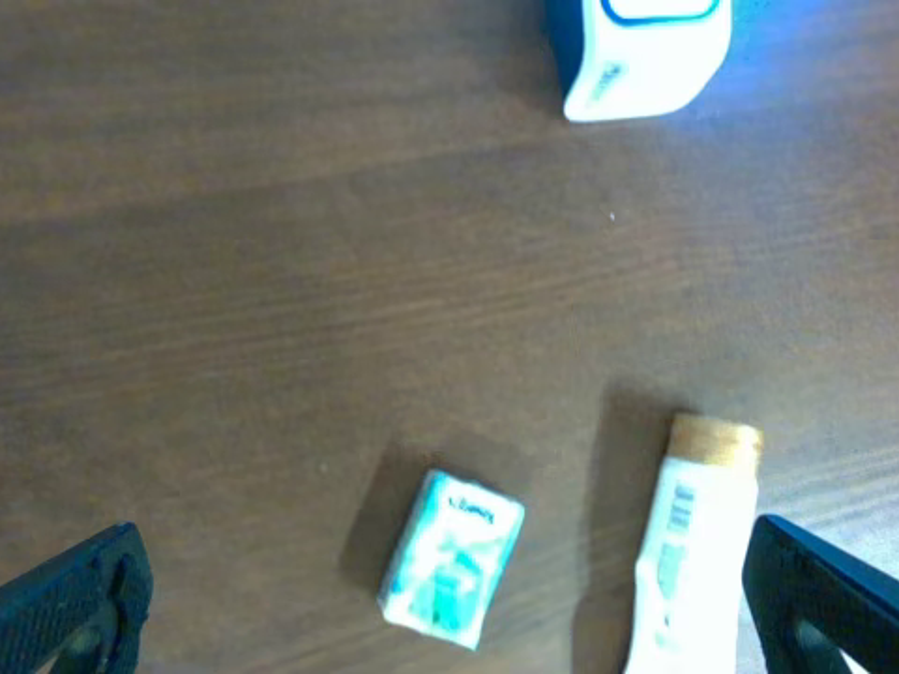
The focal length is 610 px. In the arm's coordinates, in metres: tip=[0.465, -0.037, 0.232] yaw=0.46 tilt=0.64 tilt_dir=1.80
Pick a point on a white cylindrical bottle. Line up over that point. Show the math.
White cylindrical bottle: at (705, 497)
Going straight down, the gripper lands at: (372, 470)
Offset right in the image ≈ 0.178 m
Offset up in the image ≈ -0.012 m
Image right, in the arm's axes = (cos(yaw), sin(yaw)) = (cos(0.46), sin(0.46)) = (0.896, 0.444)
Image up, in the arm's axes = (-sin(yaw), cos(yaw)) = (-0.444, 0.896)
Move = offset right × image right + offset up × image up = 0.178 × (0.896, 0.444) + (-0.012) × (-0.444, 0.896) = (0.165, 0.068) m
Target = tip + move = (0.465, -0.037) + (0.165, 0.068) = (0.630, 0.031) m
Distance to move = √(0.165² + 0.068²) = 0.178 m
Lined up already (within 0.02 m)? 0.178 ≥ 0.02, so no
